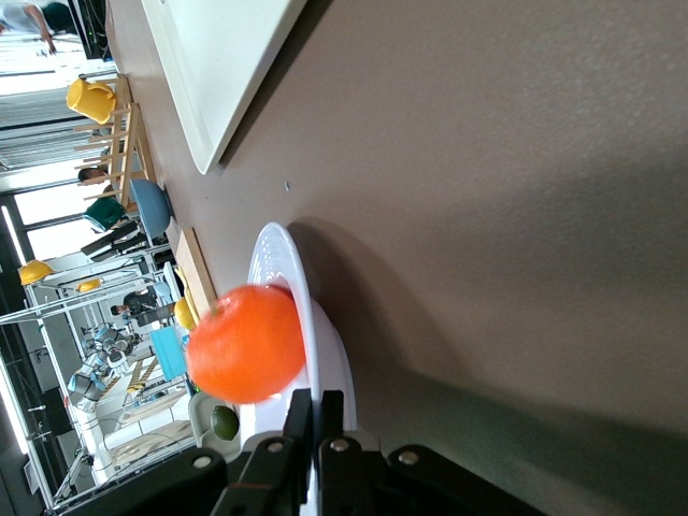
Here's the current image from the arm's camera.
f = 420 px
From the camera's viewpoint, is the spot at (525, 235) closer in than the spot at (410, 111)? (yes/no) Answer: Yes.
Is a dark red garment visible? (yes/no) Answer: No.
Which is the far one, the plate at (282, 258) or the spot at (215, 102)? Answer: The spot at (215, 102).
what is distance of the spot at (483, 485) to the camera
(Unit: cm) Answer: 9.7 cm.
